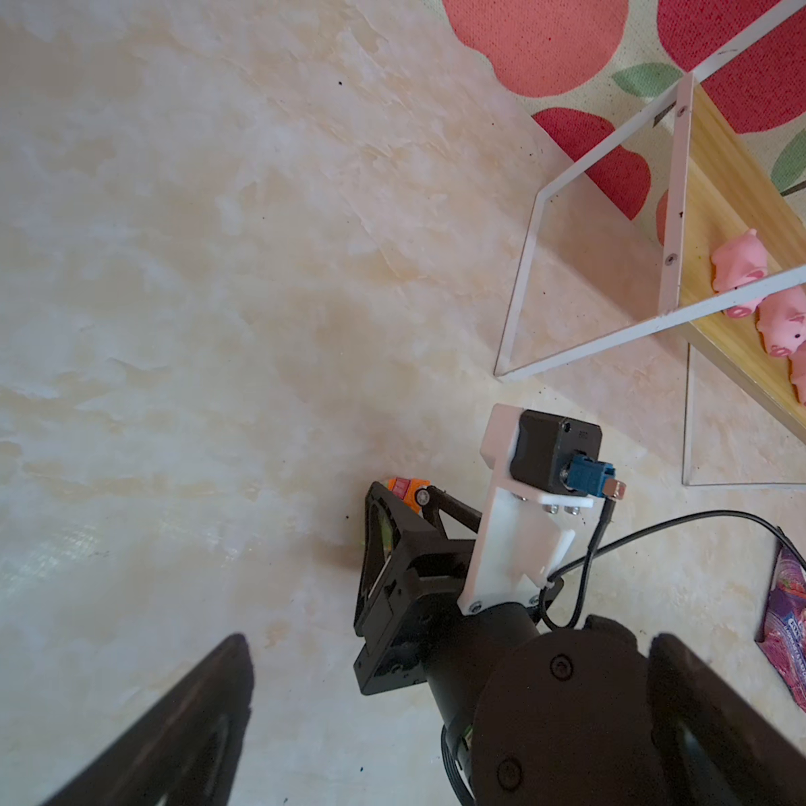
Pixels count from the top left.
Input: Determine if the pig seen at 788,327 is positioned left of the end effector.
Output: Nope
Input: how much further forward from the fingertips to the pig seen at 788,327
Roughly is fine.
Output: Approximately 22 centimetres
